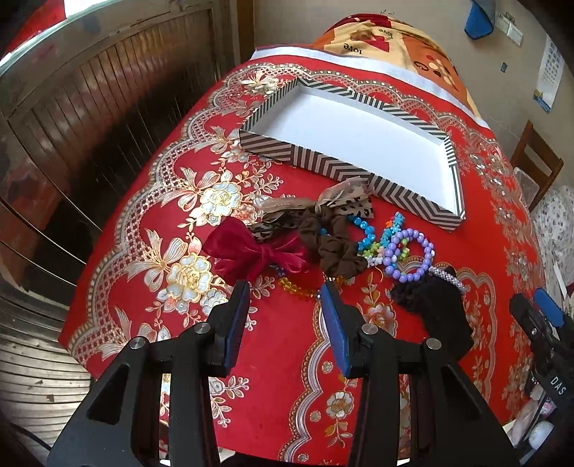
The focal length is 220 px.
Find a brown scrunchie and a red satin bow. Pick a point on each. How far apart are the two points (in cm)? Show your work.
Brown scrunchie: at (335, 250), depth ≈ 19.5 cm
Red satin bow: at (242, 258), depth ≈ 19.6 cm
Offset in the image plane ≈ 8.4 cm
Depth offset = 19.6 − 19.5 = 0.1 cm
Distance = √(offset in the image plane² + depth offset²) = √(8.4² + 0.1²) = 8.4 cm
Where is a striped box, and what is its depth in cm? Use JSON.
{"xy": [304, 158], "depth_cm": 26.5}
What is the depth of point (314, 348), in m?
0.187
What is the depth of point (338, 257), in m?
0.194
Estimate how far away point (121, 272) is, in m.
0.211
